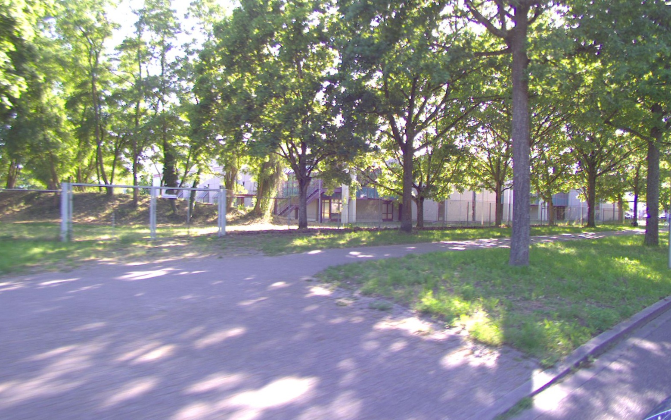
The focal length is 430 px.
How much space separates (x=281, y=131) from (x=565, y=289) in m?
11.5

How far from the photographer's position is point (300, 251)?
1184 centimetres

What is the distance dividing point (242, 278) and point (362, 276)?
7.37ft

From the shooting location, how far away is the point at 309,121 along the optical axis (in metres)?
14.1

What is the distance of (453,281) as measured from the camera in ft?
25.6

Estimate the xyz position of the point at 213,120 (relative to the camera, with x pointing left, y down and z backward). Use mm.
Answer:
(4837, -3408, -16639)

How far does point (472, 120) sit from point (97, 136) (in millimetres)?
27133

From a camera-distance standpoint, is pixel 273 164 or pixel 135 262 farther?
pixel 273 164

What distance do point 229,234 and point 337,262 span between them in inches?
294

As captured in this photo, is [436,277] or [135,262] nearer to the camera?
[436,277]

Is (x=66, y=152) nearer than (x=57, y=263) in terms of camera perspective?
No

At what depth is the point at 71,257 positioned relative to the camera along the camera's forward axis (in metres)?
9.31

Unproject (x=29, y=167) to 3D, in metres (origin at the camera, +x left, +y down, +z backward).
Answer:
(20.02, -2.70, -26.76)

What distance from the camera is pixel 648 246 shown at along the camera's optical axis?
55.5ft

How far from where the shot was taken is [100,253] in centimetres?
1023

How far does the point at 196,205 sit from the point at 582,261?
27.4m

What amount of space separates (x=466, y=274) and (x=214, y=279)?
480 cm

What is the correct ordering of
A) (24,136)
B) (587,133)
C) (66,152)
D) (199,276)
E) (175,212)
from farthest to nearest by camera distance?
(587,133) > (66,152) > (175,212) > (24,136) > (199,276)

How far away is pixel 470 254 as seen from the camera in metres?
10.6

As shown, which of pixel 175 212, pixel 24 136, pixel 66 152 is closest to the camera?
pixel 24 136

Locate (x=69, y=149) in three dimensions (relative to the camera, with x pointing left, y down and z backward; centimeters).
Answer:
(2122, -463, -3292)

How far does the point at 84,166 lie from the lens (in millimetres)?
39937

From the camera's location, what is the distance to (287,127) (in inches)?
532
